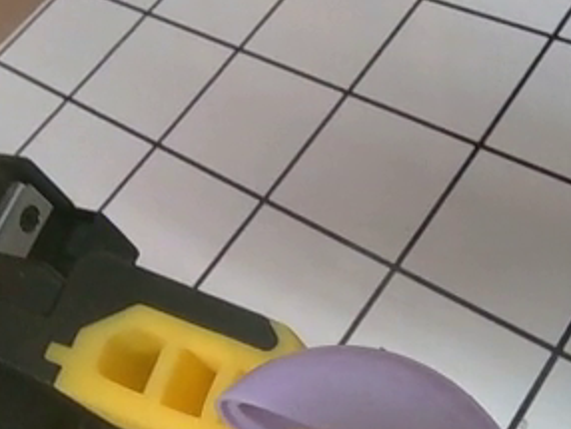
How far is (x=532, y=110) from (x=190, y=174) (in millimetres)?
228

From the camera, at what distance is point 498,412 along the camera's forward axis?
16.58 inches

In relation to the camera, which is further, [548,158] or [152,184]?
[152,184]

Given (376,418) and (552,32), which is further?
(552,32)

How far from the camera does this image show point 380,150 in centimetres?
52.2

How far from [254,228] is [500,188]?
15.4 cm

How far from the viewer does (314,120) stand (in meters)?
0.547

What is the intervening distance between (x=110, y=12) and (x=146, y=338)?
0.567 metres

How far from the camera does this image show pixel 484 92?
530 mm

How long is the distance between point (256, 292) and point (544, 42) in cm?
25.7

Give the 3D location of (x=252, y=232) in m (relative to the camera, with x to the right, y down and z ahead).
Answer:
(-0.022, 0.011, 0.511)

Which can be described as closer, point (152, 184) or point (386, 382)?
point (386, 382)

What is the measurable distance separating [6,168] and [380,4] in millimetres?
474

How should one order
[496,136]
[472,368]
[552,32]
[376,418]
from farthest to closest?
[552,32]
[496,136]
[472,368]
[376,418]

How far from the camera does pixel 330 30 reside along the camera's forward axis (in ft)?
1.932

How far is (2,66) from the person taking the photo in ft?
2.137

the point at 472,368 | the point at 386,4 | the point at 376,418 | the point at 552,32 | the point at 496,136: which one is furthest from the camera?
the point at 386,4

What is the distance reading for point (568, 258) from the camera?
0.457 m

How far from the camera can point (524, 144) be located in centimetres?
50.2

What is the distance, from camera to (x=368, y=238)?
490mm

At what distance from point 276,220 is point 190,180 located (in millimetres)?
73

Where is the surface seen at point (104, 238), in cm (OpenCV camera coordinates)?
(-4.1, 0.5, 17.8)

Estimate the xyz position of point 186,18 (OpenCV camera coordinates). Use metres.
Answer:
(-0.080, -0.159, 0.630)
